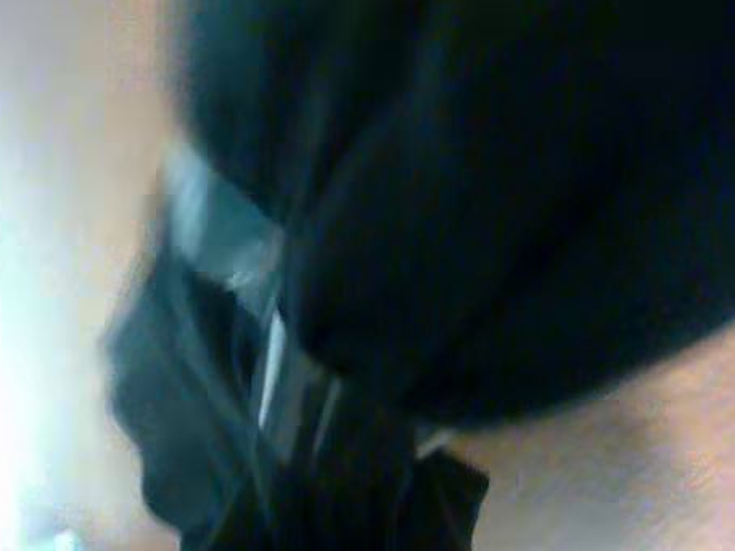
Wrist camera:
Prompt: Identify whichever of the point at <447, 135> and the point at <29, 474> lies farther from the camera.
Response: The point at <29, 474>

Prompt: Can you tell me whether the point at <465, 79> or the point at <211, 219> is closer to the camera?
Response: The point at <465, 79>

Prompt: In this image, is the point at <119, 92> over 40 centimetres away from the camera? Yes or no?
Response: No

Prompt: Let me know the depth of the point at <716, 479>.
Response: About 9.5 centimetres

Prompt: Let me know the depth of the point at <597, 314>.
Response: About 10.4 centimetres

